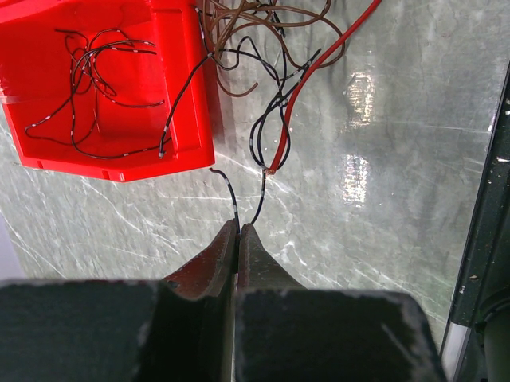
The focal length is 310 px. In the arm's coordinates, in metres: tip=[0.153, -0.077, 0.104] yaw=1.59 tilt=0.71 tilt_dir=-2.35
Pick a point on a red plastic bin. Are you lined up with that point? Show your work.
Red plastic bin: pixel (34, 56)
Spot straight below the gripper: (315, 174)
Gap right in the picture ~ -0.243 m
Gap up in the picture ~ 0.080 m
Picture right, in the arm's axes = (cos(yaw), sin(yaw)) = (cos(1.59), sin(1.59)) = (-0.019, 1.000)
Picture up, in the arm's axes = (-sin(yaw), cos(yaw)) = (-1.000, -0.019)
Move = gap right * picture right + gap up * picture up = -0.243 * (-0.019, 1.000) + 0.080 * (-1.000, -0.019) = (-0.075, -0.245) m
Goal = tip + move = (0.153, -0.077) + (-0.075, -0.245) = (0.078, -0.322) m
Length of the move = sqrt((-0.075)**2 + (-0.245)**2) = 0.256 m
Lined up (within 0.02 m)? 0.256 >= 0.02, so no
